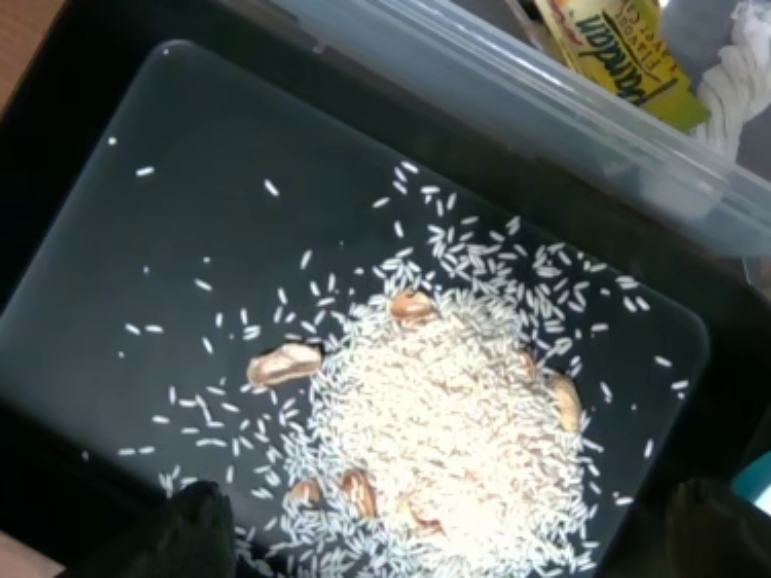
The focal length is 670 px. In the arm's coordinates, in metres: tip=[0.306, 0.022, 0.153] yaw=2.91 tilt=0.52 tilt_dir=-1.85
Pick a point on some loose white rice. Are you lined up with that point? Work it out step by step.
Loose white rice: pixel (443, 424)
Where the gripper would land: (433, 396)
Offset right in the picture ~ 0.003 m
Offset up in the picture ~ -0.010 m
Picture right, in the arm's axes = (cos(yaw), sin(yaw)) = (cos(2.91), sin(2.91)) = (-0.973, 0.230)
Picture up, in the arm's axes = (-sin(yaw), cos(yaw)) = (-0.230, -0.973)
Move = offset right * picture right + offset up * picture up = 0.003 * (-0.973, 0.230) + (-0.010) * (-0.230, -0.973) = (-0.001, 0.010) m
Target = tip + move = (0.306, 0.022) + (-0.001, 0.010) = (0.305, 0.032) m
Distance to move = sqrt((-0.001)**2 + 0.010**2) = 0.010 m
Lined up (within 0.02 m)? 0.010 < 0.02, so yes
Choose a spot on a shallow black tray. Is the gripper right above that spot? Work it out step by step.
Shallow black tray: pixel (54, 299)
Where the gripper would land: (433, 396)
Offset right in the picture ~ -0.147 m
Offset up in the picture ~ 0.035 m
Picture right, in the arm's axes = (cos(yaw), sin(yaw)) = (cos(2.91), sin(2.91)) = (-0.973, 0.230)
Picture up, in the arm's axes = (-sin(yaw), cos(yaw)) = (-0.230, -0.973)
Move = offset right * picture right + offset up * picture up = -0.147 * (-0.973, 0.230) + 0.035 * (-0.230, -0.973) = (0.135, -0.068) m
Target = tip + move = (0.306, 0.022) + (0.135, -0.068) = (0.441, -0.046) m
Distance to move = sqrt(0.135**2 + (-0.068)**2) = 0.151 m
Lined up (within 0.02 m)? 0.151 >= 0.02, so no
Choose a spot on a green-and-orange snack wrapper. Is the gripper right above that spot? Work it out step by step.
Green-and-orange snack wrapper: pixel (607, 11)
Where the gripper would land: (433, 396)
Offset right in the picture ~ 0.061 m
Offset up in the picture ~ 0.140 m
Picture right, in the arm's axes = (cos(yaw), sin(yaw)) = (cos(2.91), sin(2.91)) = (-0.973, 0.230)
Picture up, in the arm's axes = (-sin(yaw), cos(yaw)) = (-0.230, -0.973)
Move = offset right * picture right + offset up * picture up = 0.061 * (-0.973, 0.230) + 0.140 * (-0.230, -0.973) = (-0.092, -0.122) m
Target = tip + move = (0.306, 0.022) + (-0.092, -0.122) = (0.214, -0.100) m
Distance to move = sqrt((-0.092)**2 + (-0.122)**2) = 0.153 m
Lined up (within 0.02 m)? 0.153 >= 0.02, so no
